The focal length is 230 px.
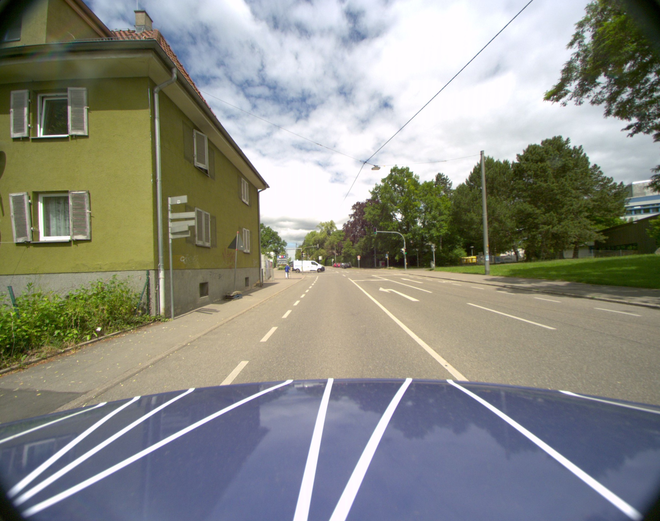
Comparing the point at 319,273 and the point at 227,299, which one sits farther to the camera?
the point at 319,273

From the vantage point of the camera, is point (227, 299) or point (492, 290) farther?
point (492, 290)

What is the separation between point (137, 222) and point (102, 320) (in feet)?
8.23

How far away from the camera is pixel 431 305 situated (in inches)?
333

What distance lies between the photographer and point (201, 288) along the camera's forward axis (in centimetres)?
871

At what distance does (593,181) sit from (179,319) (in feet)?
181

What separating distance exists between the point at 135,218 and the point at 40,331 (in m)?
3.06

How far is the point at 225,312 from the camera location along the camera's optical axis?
323 inches

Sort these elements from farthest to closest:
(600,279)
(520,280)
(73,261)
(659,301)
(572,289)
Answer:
(520,280) > (600,279) > (572,289) > (659,301) > (73,261)

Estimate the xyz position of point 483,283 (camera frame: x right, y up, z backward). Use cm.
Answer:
(959, -128, -1456)

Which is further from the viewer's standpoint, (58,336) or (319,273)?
(319,273)

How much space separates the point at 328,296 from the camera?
11260 millimetres

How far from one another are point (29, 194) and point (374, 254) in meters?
50.1

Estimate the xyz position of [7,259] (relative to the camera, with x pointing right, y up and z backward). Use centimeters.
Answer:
(-846, 8, -605)

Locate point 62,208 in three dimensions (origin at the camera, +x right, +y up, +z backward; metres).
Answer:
(-7.38, 1.49, -6.36)

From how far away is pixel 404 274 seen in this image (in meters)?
27.6

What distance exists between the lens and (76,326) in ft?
15.1

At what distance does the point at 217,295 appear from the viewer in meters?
9.49

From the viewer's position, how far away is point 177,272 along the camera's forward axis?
707 centimetres

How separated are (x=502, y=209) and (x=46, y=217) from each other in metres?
38.4

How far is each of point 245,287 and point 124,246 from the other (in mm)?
6794

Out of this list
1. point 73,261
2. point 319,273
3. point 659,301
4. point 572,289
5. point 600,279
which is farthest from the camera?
point 319,273

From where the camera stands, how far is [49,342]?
13.5 feet
